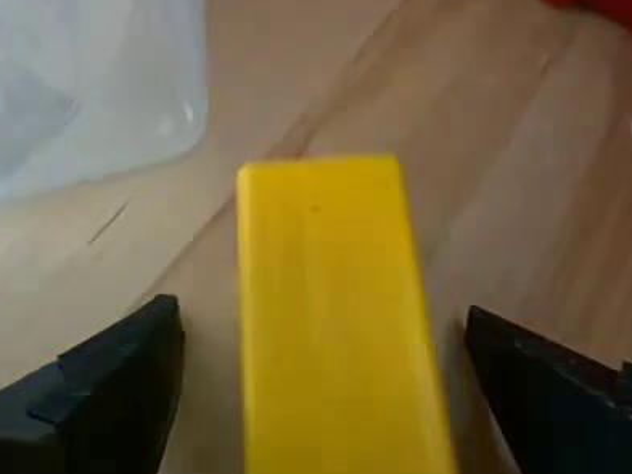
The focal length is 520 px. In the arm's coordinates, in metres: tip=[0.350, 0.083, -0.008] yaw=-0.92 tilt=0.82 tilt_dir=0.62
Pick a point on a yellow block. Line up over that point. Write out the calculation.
Yellow block: pixel (343, 333)
Where the gripper would land: (323, 317)
Error right in the image ≈ 0.000 m
Error up in the image ≈ -0.011 m
Image right, in the arm's axes = (cos(yaw), sin(yaw)) = (cos(-0.92), sin(-0.92)) = (0.606, -0.796)
Image up, in the arm's axes = (-sin(yaw), cos(yaw)) = (0.796, 0.606)
Move = error right * image right + error up * image up = 0.000 * (0.606, -0.796) + (-0.011) * (0.796, 0.606) = (-0.009, -0.007) m
New position = tip + move = (0.350, 0.083) + (-0.009, -0.007) = (0.341, 0.076) m
Distance to move = sqrt((-0.009)^2 + (-0.007)^2) = 0.011 m
Lined up before the move (within 0.02 m)? 0.011 < 0.02, so yes
